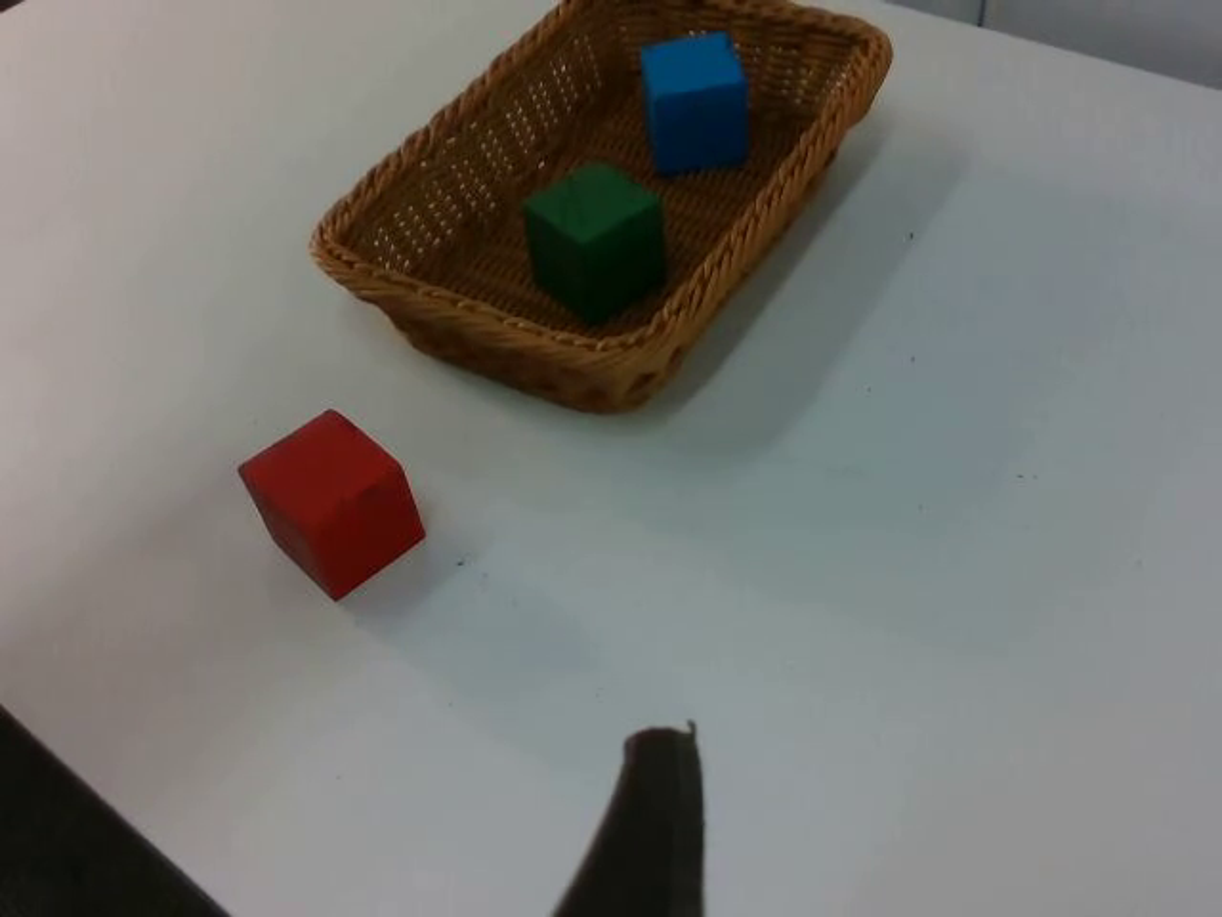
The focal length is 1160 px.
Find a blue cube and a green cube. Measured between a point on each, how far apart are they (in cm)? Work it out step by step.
Blue cube: at (694, 77), depth ≈ 61.3 cm
Green cube: at (596, 239), depth ≈ 53.6 cm
Gap across the image ≈ 11.3 cm
Depth gap = 61.3 - 53.6 = 7.7 cm
Distance = sqrt(gap across the image^2 + depth gap^2) = sqrt(11.3^2 + 7.7^2) = 13.7 cm
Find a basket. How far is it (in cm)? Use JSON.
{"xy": [426, 239], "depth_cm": 60.2}
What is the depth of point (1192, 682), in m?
0.431
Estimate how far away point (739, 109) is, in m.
0.619
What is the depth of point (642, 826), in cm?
9.2
